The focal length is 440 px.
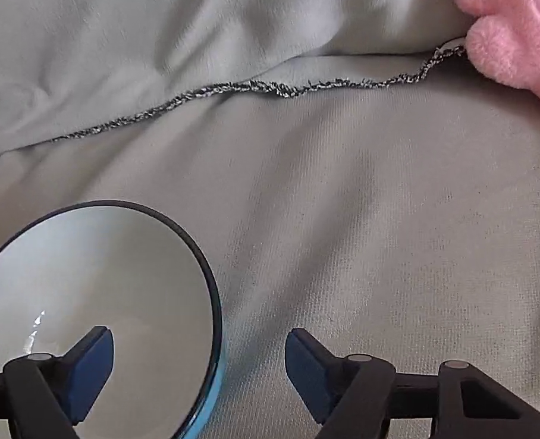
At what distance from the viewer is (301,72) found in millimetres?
340

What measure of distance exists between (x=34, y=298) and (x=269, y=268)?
0.408ft

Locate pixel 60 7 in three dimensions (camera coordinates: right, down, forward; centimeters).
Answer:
(-16.3, -17.6, 30.2)

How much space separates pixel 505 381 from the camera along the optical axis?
0.609ft

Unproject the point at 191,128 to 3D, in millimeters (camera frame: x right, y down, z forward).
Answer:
(-58, -68, 324)

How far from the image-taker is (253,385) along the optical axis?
0.21 metres

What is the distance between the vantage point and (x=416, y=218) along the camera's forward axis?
0.808ft

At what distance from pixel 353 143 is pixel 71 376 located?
0.777 feet

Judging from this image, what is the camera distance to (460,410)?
0.07 m

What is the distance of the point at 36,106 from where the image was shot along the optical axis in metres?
0.37

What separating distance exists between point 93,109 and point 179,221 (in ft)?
0.50

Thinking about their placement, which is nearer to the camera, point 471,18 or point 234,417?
point 234,417

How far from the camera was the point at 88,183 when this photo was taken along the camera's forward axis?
0.31 metres

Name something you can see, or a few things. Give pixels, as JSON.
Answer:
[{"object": "tilted blue bowl", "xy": [95, 306]}]

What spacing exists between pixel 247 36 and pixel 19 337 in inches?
10.40

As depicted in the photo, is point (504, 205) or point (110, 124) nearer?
point (504, 205)

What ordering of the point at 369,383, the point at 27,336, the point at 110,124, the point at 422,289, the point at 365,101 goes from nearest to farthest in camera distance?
the point at 369,383 → the point at 27,336 → the point at 422,289 → the point at 365,101 → the point at 110,124

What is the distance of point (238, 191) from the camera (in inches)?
11.02
